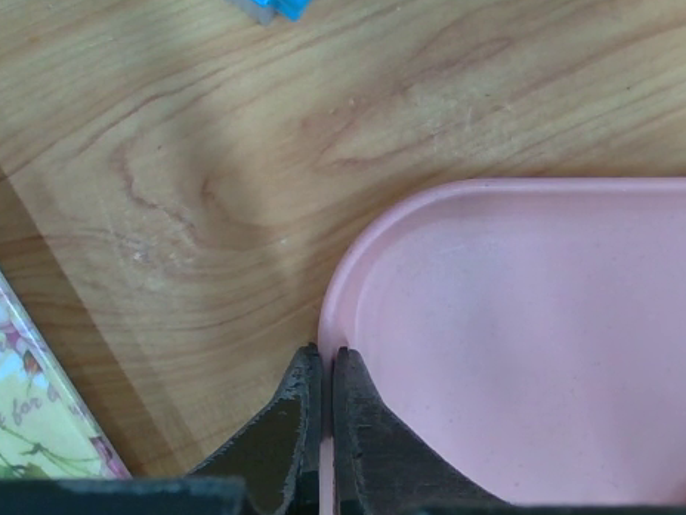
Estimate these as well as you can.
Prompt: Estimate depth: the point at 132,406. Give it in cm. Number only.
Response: 15.1

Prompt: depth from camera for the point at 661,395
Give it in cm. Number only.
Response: 16.0

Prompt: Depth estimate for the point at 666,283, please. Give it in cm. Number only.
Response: 15.3

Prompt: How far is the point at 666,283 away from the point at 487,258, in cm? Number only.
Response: 4.5

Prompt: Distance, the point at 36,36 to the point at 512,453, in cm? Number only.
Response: 14.4

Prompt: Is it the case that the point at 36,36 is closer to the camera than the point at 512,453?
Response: yes

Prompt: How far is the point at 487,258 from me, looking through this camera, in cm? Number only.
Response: 14.8

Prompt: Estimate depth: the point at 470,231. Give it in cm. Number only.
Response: 14.7

